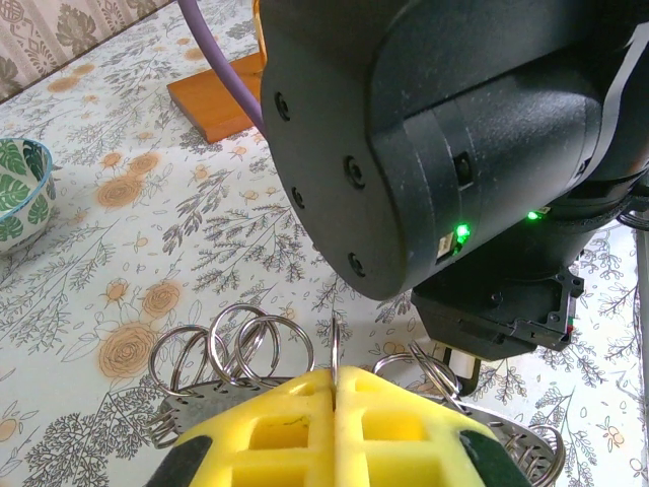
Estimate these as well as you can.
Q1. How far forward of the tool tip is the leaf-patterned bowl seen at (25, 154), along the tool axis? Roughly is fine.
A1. 11 inches

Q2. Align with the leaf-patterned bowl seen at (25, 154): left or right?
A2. left

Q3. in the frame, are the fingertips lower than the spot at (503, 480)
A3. no

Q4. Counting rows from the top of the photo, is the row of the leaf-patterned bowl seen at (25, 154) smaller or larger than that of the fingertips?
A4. smaller

